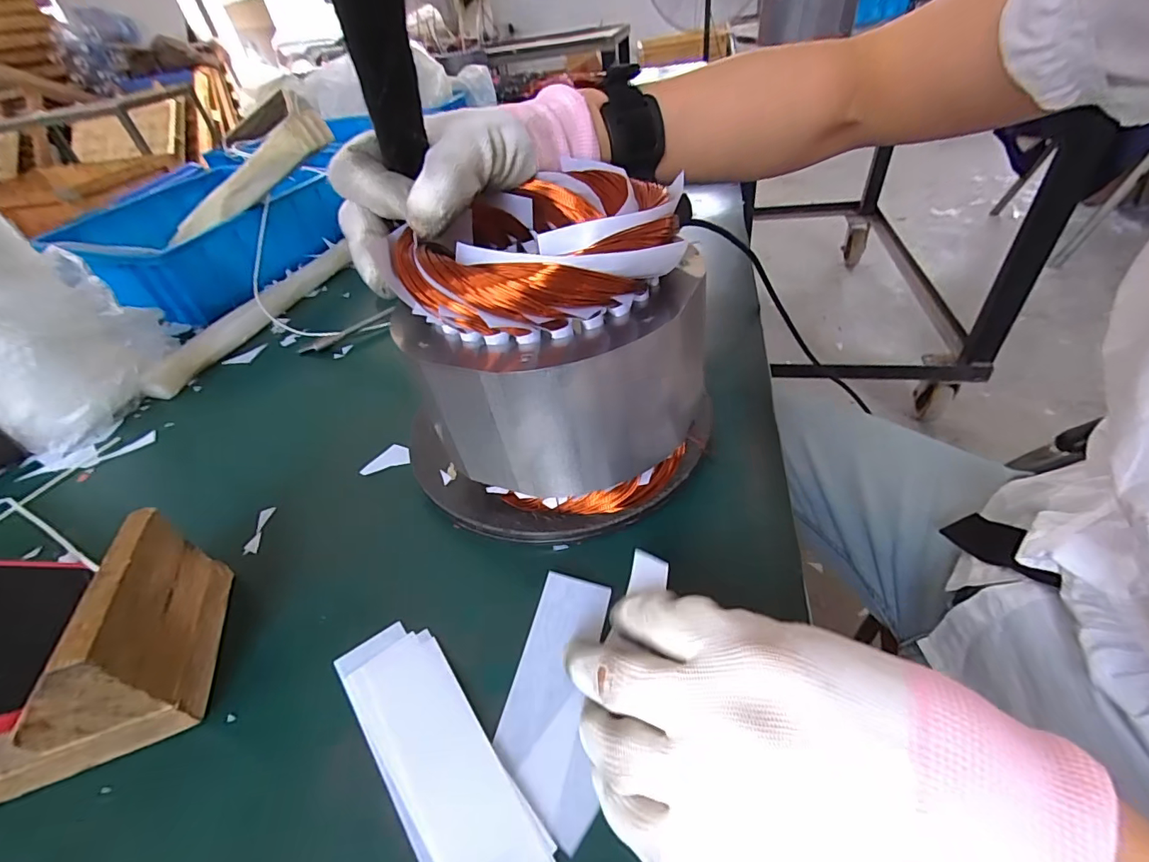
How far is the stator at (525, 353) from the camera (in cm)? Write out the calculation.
Edge pixels: (566, 161), (566, 542)
Real size ≈ 19.6 cm
Size in pixels = 542 − 161 = 381 px
Focal length ≈ 490 px
Depth = focal length × real size / size in pixels = 490 × 19.6 / 381 = 25.2 cm
